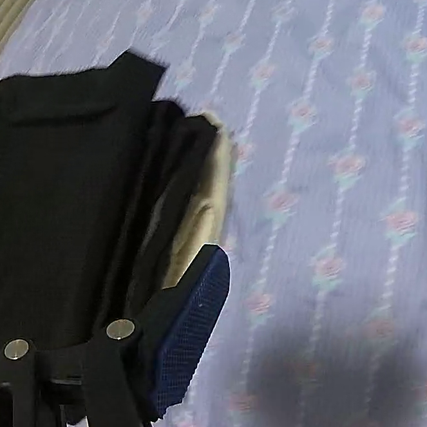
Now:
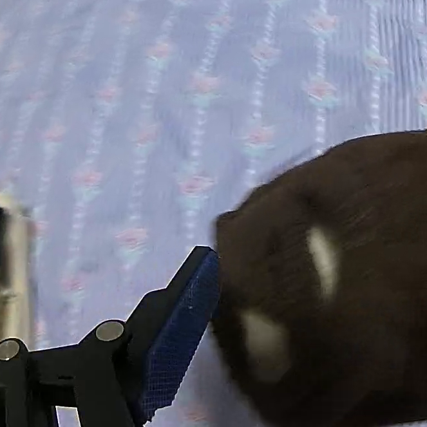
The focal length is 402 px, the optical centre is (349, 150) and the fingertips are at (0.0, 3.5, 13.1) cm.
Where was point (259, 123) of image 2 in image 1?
out of view
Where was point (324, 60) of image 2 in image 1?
out of view
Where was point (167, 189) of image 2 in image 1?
[385, 127]
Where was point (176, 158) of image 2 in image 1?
[394, 102]
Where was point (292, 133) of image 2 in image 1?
out of view
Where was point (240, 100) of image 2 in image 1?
out of view
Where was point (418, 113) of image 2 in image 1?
out of view
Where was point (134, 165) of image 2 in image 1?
[353, 104]
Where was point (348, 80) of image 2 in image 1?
out of view
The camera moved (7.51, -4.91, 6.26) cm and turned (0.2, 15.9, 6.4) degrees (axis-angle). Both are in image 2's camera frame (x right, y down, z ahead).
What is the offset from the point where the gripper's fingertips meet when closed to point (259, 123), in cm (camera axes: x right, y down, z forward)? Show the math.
Match in image 1: out of view, so can't triangulate
Depth by eye ≈ 33.2 cm
Right of the camera ≈ -7.6 cm
Down from the camera ≈ -2.2 cm
Offset = (right, down, depth) − fingertips = (-7.6, -2.2, 33.2) − (0.0, 3.5, 13.1) = (-7.6, -5.7, 20.1) cm
Would closing now pinch that exact spot? no
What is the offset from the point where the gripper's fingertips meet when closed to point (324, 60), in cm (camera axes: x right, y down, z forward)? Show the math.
Match in image 1: out of view, so can't triangulate
Depth by eye ≈ 36.9 cm
Right of the camera = (x − centre x) × depth / focal length = (324 − 349) × 36.9 / 402 = -2.3 cm
Down from the camera = (y − centre y) × depth / focal length = (60 − 150) × 36.9 / 402 = -8.3 cm
Offset = (right, down, depth) − fingertips = (-2.3, -8.3, 36.9) − (0.0, 3.5, 13.1) = (-2.3, -11.8, 23.8) cm
Would closing now pinch that exact spot? no
